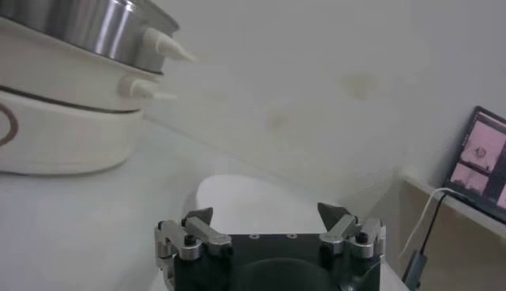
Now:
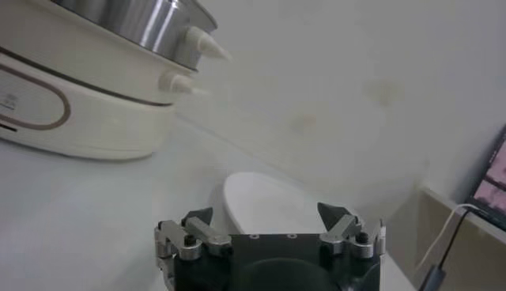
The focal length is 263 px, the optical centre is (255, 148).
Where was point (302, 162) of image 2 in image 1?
[282, 159]
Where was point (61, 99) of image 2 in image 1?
[5, 114]
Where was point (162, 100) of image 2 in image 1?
[125, 106]
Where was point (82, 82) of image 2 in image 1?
[30, 94]
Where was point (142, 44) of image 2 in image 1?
[97, 51]
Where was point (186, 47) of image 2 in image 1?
[146, 51]
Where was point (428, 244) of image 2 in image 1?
[410, 230]
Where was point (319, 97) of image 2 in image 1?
[295, 93]
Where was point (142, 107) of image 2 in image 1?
[103, 116]
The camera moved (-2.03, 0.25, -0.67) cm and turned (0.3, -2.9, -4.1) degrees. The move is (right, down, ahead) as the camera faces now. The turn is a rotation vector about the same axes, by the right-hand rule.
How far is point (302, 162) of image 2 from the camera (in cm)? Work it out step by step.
Same point in image 1: (282, 159)
Lens distortion: small
Corrected for the turn = (282, 159) rotated by (-0.3, 2.9, 4.1) degrees = (295, 163)
Parallax in x = 295 − 302 = -7 px, too small to triangulate
Estimated depth ≈ 71.0 cm
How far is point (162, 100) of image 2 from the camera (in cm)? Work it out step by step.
Same point in image 1: (125, 106)
Lens distortion: small
Corrected for the turn = (125, 106) rotated by (-0.3, 2.9, 4.1) degrees = (144, 100)
Parallax in x = 144 − 162 = -18 px
Pixels from centre = 144 − 255 = -111 px
Depth = (focal length × move right − pixels from centre × move ahead) / parallax = (263 × (-2.03) − (-111) × (-0.67)) / (-18) = (-533.89 − 74.37) / (-18) = -608.26 / (-18) = 33.8 cm
